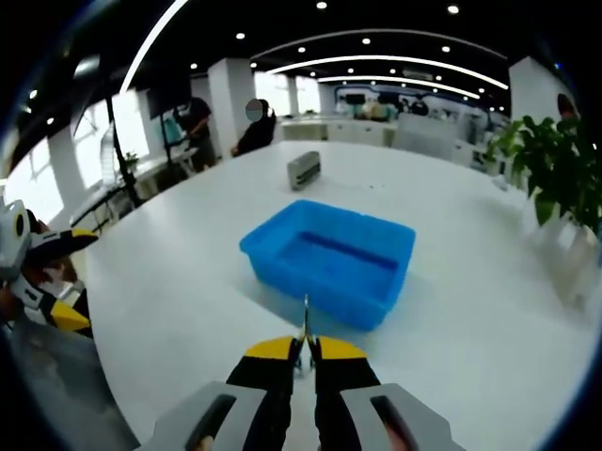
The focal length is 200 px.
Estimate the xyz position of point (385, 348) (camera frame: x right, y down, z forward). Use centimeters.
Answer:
(7.7, 10.3, 15.7)

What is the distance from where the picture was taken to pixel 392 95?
12.180 ft

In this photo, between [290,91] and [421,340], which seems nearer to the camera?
[421,340]

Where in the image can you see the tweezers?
(306,320)

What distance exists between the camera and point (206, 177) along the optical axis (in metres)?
0.653

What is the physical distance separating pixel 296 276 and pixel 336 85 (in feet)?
20.821

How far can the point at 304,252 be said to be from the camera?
276mm

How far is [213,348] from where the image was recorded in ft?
0.548

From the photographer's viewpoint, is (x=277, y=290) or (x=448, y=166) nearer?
(x=277, y=290)

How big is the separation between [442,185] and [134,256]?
2.565ft

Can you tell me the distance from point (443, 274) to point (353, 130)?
8.399ft

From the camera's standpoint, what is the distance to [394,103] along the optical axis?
12.500ft

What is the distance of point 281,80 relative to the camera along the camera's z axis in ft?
14.115

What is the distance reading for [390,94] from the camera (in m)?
3.725

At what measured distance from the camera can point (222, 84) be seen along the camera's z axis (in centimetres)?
270.1

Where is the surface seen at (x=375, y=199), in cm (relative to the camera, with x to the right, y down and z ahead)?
(15.0, -8.2, 39.4)

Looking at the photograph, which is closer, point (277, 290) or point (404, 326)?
point (404, 326)

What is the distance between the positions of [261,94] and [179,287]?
541.9 centimetres
